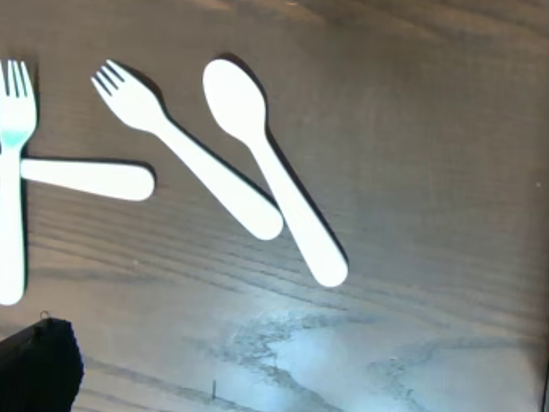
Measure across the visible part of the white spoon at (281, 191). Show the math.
Physical span ≈ 16.2 cm
Endpoints: (215, 60), (329, 285)
Span in the image = √((329 − 215)² + (285 − 60)²) = 252 px
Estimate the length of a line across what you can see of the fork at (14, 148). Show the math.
Physical span ≈ 16.3 cm
Endpoints: (10, 305), (17, 62)
Span in the image = √((17 − 10)² + (305 − 62)²) = 243 px
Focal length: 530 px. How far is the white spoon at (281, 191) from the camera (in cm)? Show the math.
Depth = focal length × physical span / span in the image = 530 × 16.2 / 252 = 34.1 cm
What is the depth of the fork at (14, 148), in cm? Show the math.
Depth = focal length × physical span / span in the image = 530 × 16.3 / 243 = 35.6 cm
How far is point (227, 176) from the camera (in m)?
0.338
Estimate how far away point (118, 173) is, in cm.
34.2
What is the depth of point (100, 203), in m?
0.347
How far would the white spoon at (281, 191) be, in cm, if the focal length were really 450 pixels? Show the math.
Depth = focal length × physical span / span in the image = 450 × 16.2 / 252 = 28.9 cm
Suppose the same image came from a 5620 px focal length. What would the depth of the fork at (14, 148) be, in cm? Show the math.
Depth = focal length × physical span / span in the image = 5620 × 16.3 / 243 = 377.0 cm
